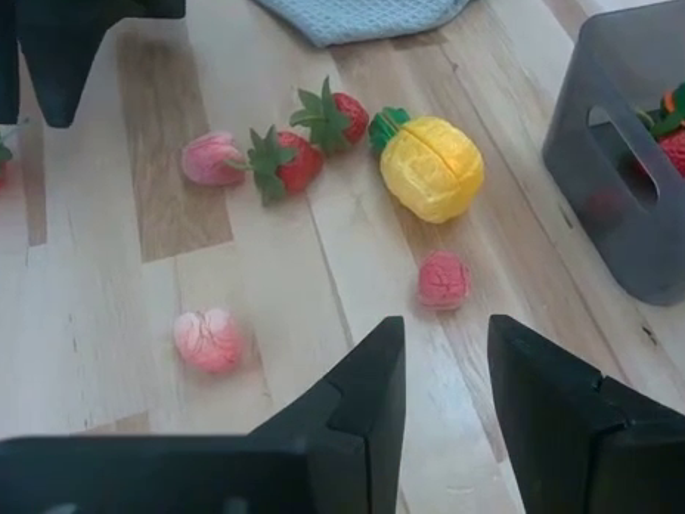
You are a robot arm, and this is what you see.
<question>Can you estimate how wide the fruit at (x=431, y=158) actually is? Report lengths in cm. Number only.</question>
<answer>4.6</answer>
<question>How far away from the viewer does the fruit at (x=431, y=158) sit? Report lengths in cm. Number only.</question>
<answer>23.6</answer>
